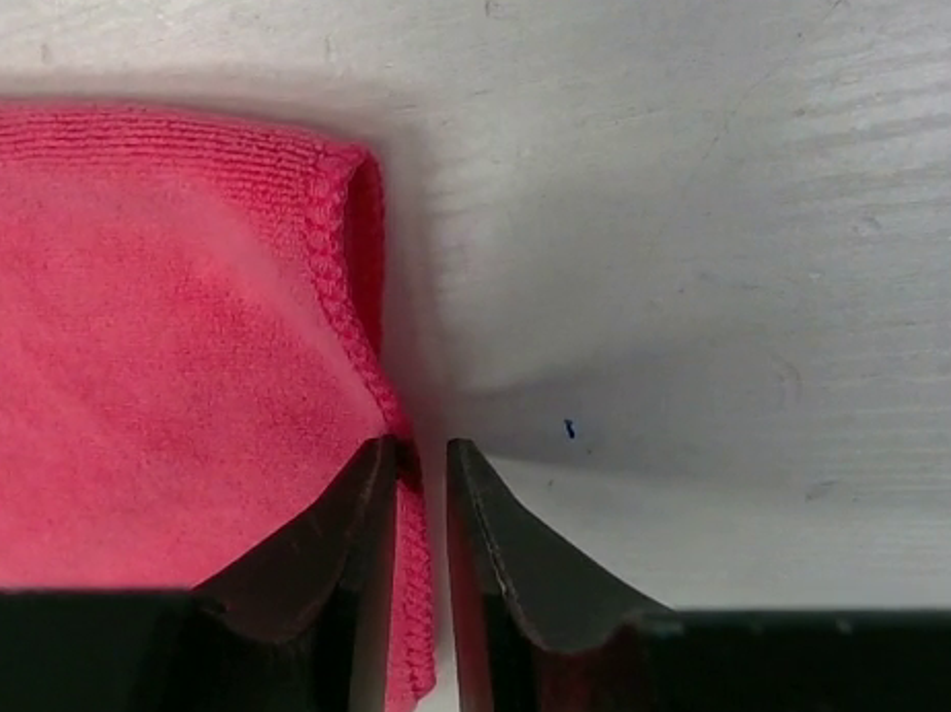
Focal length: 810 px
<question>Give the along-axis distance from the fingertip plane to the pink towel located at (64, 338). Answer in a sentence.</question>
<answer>The pink towel lies ahead of the gripper tips, along the gripper axis, by 2.8 centimetres.</answer>
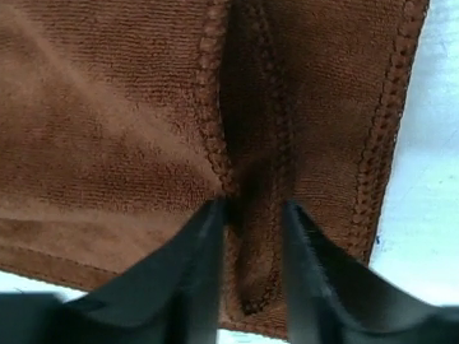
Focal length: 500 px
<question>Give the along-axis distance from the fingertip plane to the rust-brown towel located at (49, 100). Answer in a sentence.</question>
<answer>The rust-brown towel lies ahead of the gripper tips, along the gripper axis, by 3.7 centimetres.</answer>
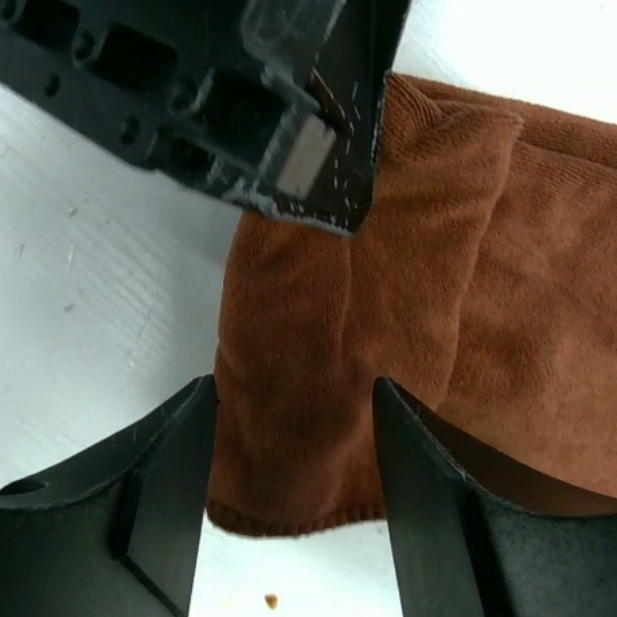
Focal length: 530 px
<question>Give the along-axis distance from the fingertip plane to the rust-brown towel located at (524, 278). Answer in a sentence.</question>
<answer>The rust-brown towel lies ahead of the gripper tips, along the gripper axis, by 4.3 centimetres.</answer>
